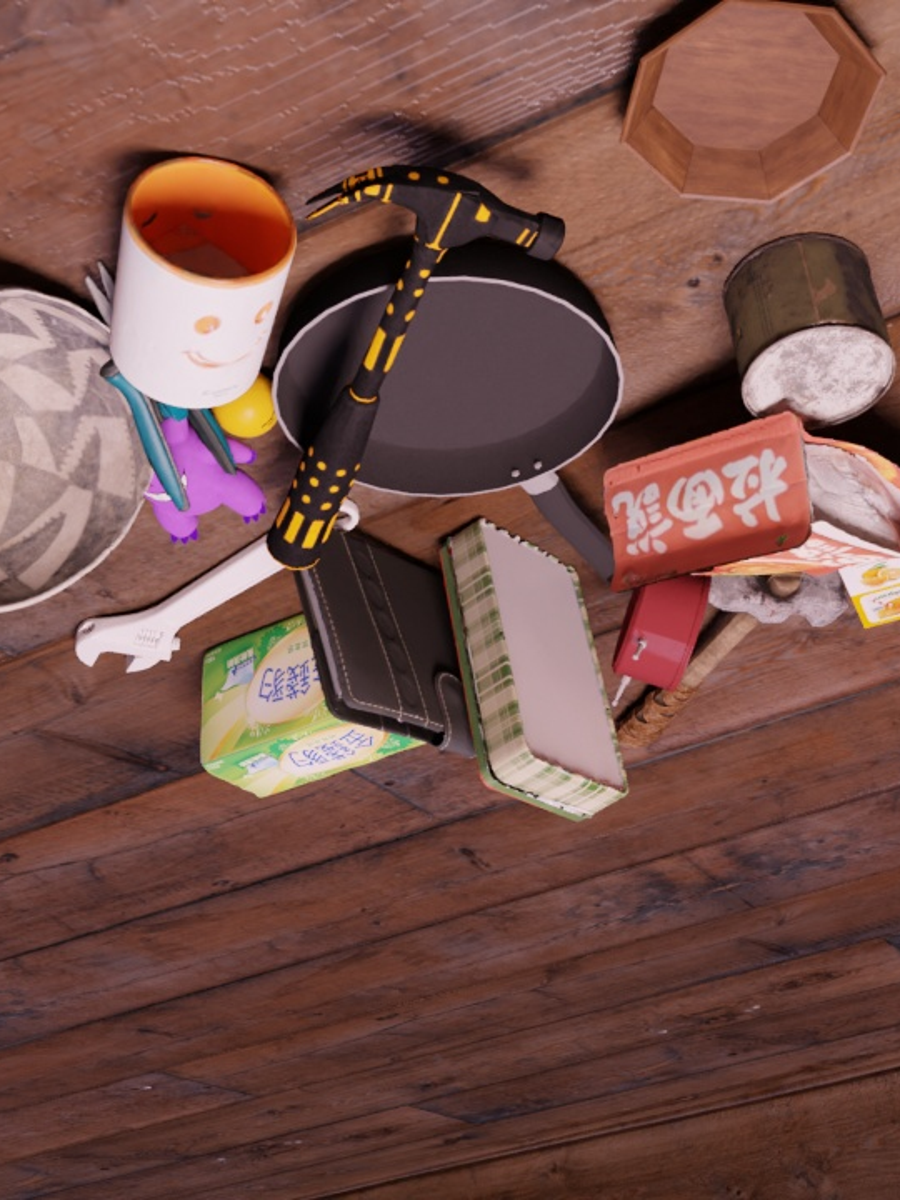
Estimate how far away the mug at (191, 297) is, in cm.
79.1
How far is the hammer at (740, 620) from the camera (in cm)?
126.8
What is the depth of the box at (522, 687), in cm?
107.0
